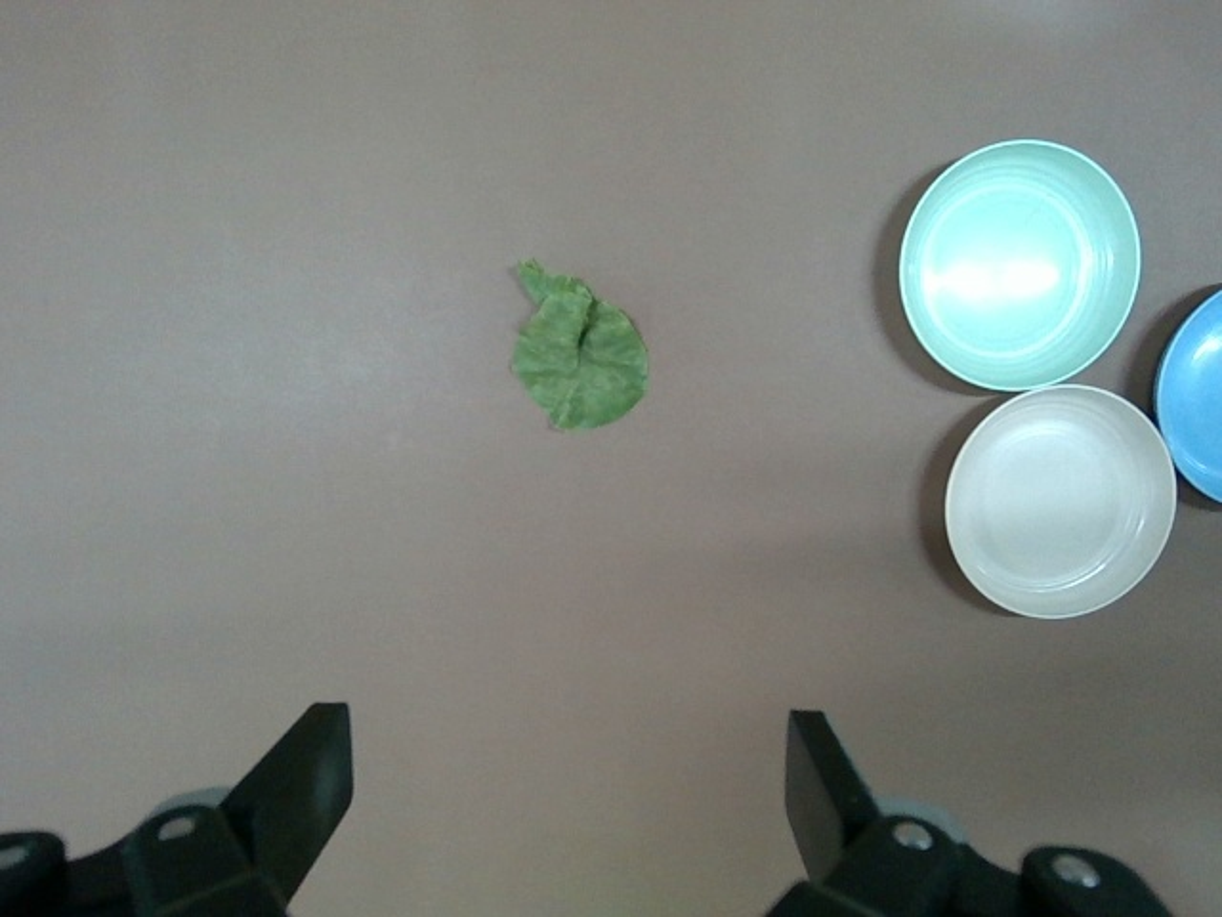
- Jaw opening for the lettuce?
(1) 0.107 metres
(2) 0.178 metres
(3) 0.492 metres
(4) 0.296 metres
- 1
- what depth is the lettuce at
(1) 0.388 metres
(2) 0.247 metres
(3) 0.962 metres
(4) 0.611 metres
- 4
